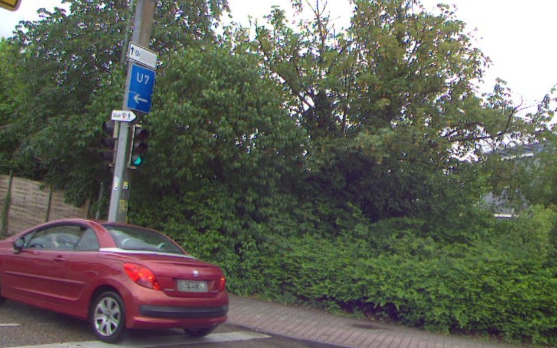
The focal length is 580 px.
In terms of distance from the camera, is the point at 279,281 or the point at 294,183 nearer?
the point at 279,281

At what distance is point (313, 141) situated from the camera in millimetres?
14829

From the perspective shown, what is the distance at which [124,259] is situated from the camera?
7.20 m

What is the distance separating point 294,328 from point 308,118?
6281mm

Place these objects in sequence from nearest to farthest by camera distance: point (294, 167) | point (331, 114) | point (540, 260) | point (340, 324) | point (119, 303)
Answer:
point (119, 303) → point (340, 324) → point (540, 260) → point (294, 167) → point (331, 114)

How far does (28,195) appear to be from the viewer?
59.3 ft

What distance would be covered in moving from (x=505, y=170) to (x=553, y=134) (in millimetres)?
1631

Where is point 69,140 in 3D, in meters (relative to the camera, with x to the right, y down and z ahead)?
(-4.94, -0.71, 15.04)

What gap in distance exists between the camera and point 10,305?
8.26m

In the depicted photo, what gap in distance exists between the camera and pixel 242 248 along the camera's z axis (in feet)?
49.4

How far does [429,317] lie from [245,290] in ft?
17.1

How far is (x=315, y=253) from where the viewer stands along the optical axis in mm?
12661

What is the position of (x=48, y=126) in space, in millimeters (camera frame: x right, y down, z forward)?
(-5400, -1028, 15029)

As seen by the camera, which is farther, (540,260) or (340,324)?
(540,260)

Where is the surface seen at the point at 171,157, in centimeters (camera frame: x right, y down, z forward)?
(-238, -34, 1389)

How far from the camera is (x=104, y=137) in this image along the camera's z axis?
559 inches

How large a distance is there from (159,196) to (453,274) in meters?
7.19

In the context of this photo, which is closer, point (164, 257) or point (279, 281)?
point (164, 257)

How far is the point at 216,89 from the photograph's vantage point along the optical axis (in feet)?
39.5

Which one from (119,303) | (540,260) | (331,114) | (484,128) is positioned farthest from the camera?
(484,128)

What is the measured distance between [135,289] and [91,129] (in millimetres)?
8064

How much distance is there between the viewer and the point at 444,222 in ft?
44.9

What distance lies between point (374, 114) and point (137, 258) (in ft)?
28.3
